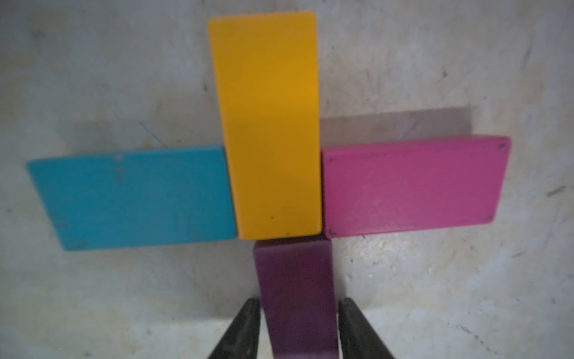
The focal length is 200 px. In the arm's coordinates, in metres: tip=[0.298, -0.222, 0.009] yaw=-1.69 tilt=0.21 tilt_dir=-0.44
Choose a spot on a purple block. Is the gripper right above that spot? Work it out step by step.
Purple block: pixel (295, 274)
Spot straight below the gripper: (292, 301)
Gap right in the image ≈ 0.000 m
Gap up in the image ≈ 0.027 m
Image right, in the arm's axes = (cos(yaw), sin(yaw)) = (cos(-1.69), sin(-1.69)) = (-0.119, -0.993)
Image up, in the arm's axes = (-sin(yaw), cos(yaw)) = (0.993, -0.119)
Move = gap right × image right + gap up × image up = 0.000 × (-0.119, -0.993) + 0.027 × (0.993, -0.119) = (0.027, -0.003) m
New position = tip + move = (0.298, -0.222) + (0.027, -0.003) = (0.325, -0.225) m
Distance to move = √(0.027² + (-0.003)²) = 0.027 m
Lined up (within 0.02 m)? 0.027 ≥ 0.02, so no
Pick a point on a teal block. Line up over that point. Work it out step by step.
Teal block: pixel (130, 199)
Spot straight below the gripper: (292, 301)
Gap right in the image ≈ -0.051 m
Gap up in the image ≈ 0.054 m
Image right, in the arm's axes = (cos(yaw), sin(yaw)) = (cos(-1.69), sin(-1.69)) = (-0.119, -0.993)
Image up, in the arm's axes = (-sin(yaw), cos(yaw)) = (0.993, -0.119)
Move = gap right × image right + gap up × image up = -0.051 × (-0.119, -0.993) + 0.054 × (0.993, -0.119) = (0.060, 0.044) m
New position = tip + move = (0.298, -0.222) + (0.060, 0.044) = (0.358, -0.178) m
Distance to move = √(0.060² + 0.044²) = 0.074 m
Lined up to begin with (within 0.02 m)? 0.074 ≥ 0.02, so no
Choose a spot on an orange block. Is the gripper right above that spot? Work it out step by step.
Orange block: pixel (267, 124)
Spot straight below the gripper: (292, 301)
Gap right in the image ≈ -0.008 m
Gap up in the image ≈ 0.075 m
Image right, in the arm's axes = (cos(yaw), sin(yaw)) = (cos(-1.69), sin(-1.69)) = (-0.119, -0.993)
Image up, in the arm's axes = (-sin(yaw), cos(yaw)) = (0.993, -0.119)
Move = gap right × image right + gap up × image up = -0.008 × (-0.119, -0.993) + 0.075 × (0.993, -0.119) = (0.075, -0.001) m
New position = tip + move = (0.298, -0.222) + (0.075, -0.001) = (0.373, -0.223) m
Distance to move = √(0.075² + (-0.001)²) = 0.075 m
Lined up (within 0.02 m)? 0.075 ≥ 0.02, so no
